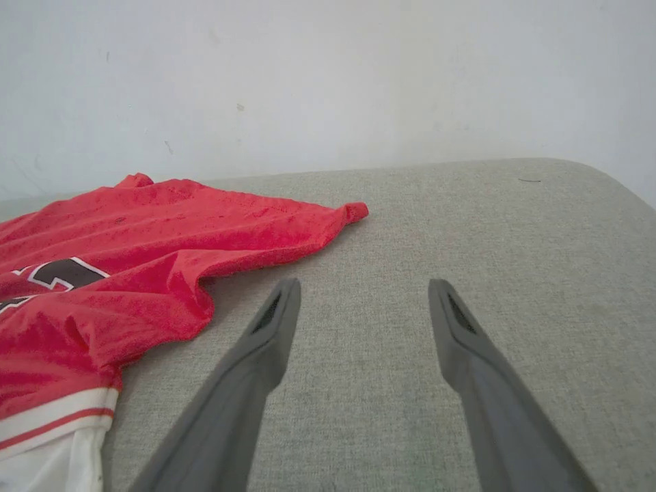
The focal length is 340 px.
the surface at (506, 67) depth (from camera): 16.1 inches
the surface at (254, 363) depth (from camera): 3.1 inches
the surface at (168, 163) depth (from camera): 21.7 inches
the surface at (525, 355) depth (from camera): 6.6 inches
the surface at (404, 449) depth (from camera): 5.6 inches
the surface at (460, 149) depth (from camera): 19.1 inches
